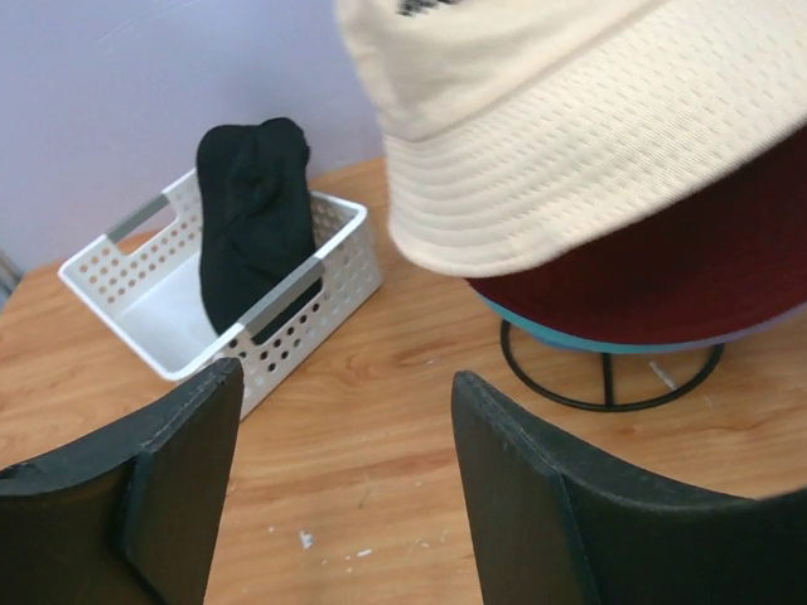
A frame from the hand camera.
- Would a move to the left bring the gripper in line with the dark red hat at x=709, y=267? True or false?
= False
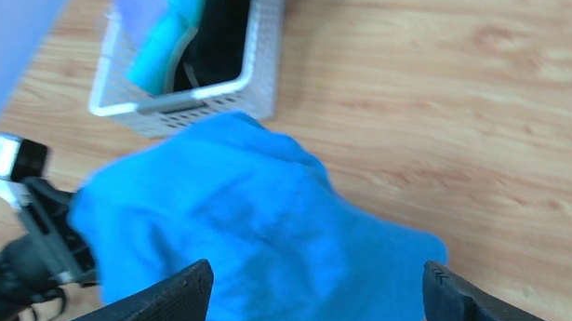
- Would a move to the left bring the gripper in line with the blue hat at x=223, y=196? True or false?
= True
